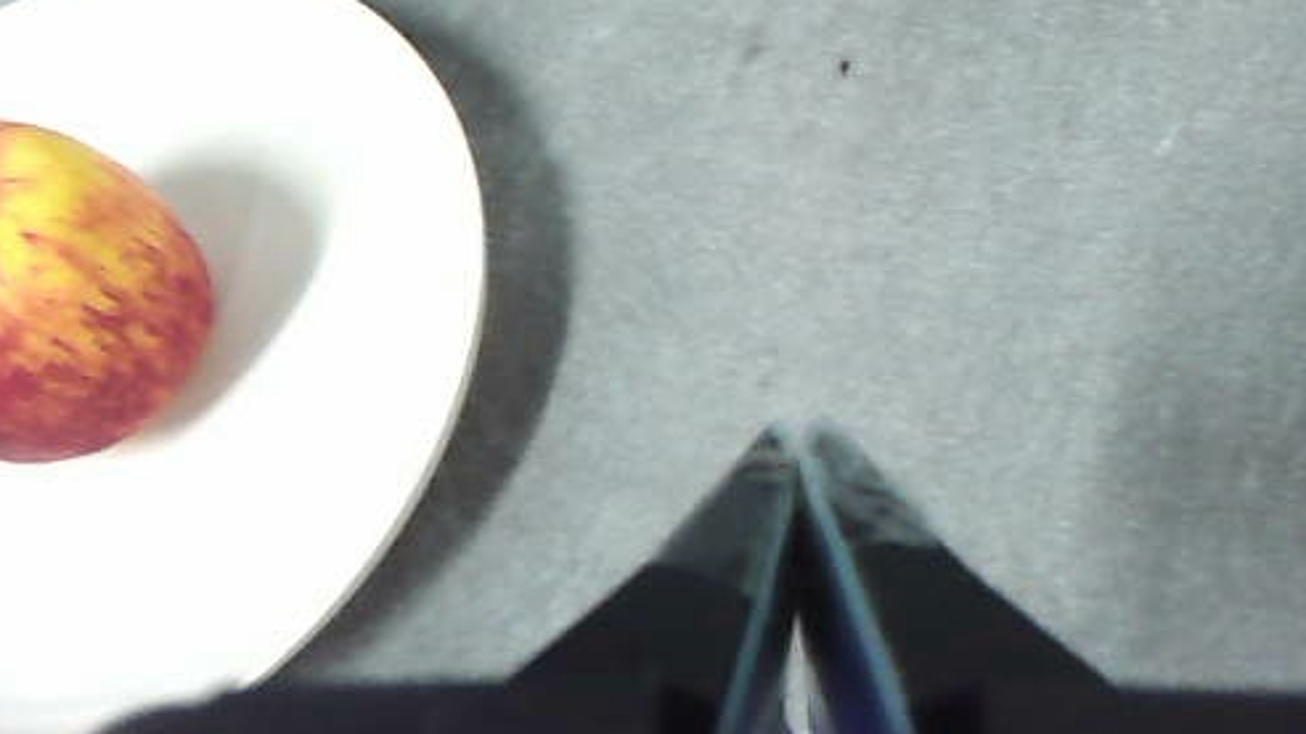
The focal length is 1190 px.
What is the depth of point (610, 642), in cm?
8.4
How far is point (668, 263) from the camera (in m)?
0.285
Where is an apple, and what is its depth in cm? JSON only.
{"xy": [54, 292], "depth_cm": 23.9}
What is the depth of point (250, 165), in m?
0.312
